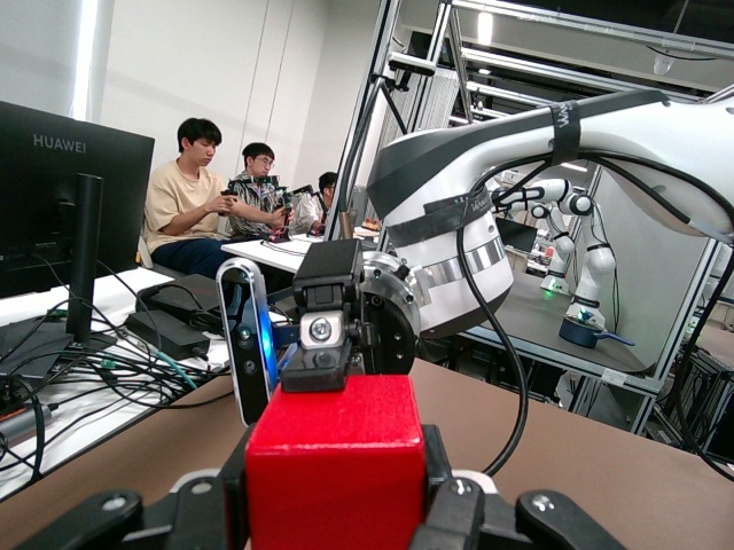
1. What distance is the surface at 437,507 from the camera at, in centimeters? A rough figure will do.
11
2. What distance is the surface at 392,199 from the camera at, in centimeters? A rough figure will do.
34
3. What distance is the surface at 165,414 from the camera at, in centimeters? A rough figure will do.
73
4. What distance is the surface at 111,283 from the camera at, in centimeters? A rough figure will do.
122
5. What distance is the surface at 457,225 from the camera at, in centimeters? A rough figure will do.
32
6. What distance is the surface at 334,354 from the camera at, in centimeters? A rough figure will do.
15
